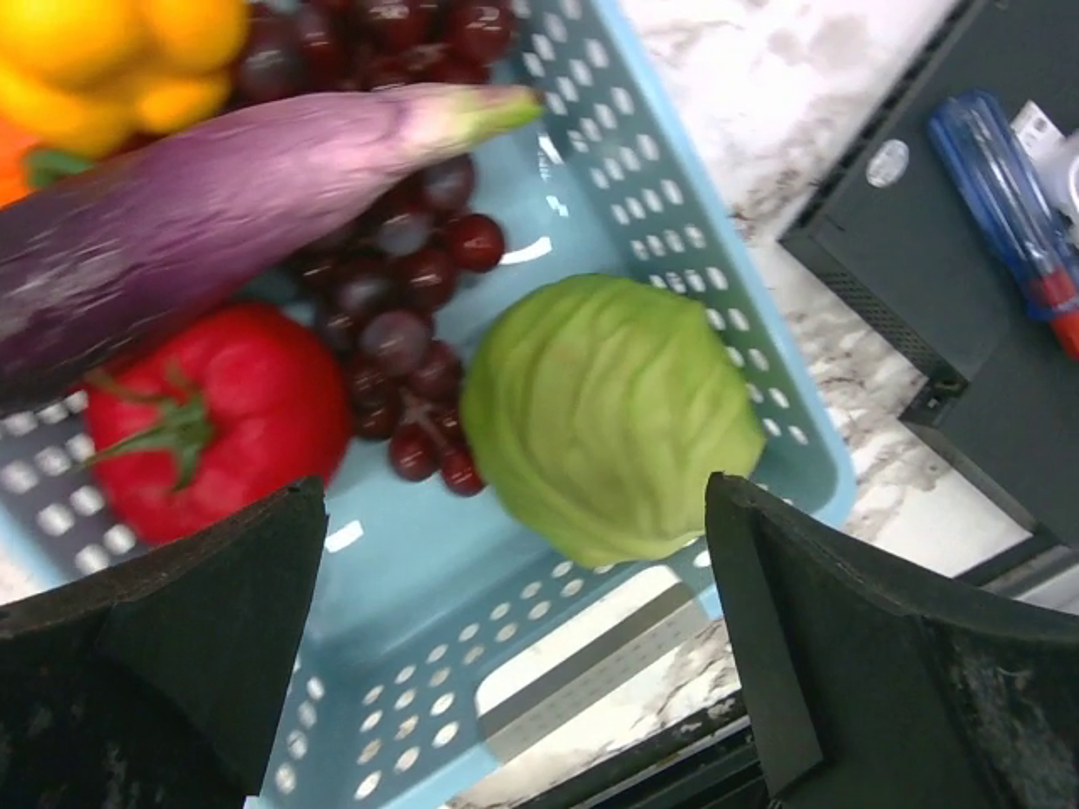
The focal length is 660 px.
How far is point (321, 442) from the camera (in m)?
0.202
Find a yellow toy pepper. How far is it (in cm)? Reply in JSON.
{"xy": [95, 71], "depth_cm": 14.6}
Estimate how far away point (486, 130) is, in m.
0.174
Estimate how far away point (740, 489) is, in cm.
13.5
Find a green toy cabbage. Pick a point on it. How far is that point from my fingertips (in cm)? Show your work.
Where the fingertips would meet: pixel (518, 496), depth ≈ 14.9 cm
Green toy cabbage: pixel (604, 403), depth ≈ 17.6 cm
Ahead = object depth - fingertip depth = 17.6 - 14.9 = 2.7 cm
Right of the fingertips ≈ 2.2 cm
Down from the fingertips ≈ -2.1 cm
Distance = sqrt(ahead^2 + right^2 + down^2) = sqrt(2.7^2 + 2.2^2 + (-2.1)^2) = 4.1 cm
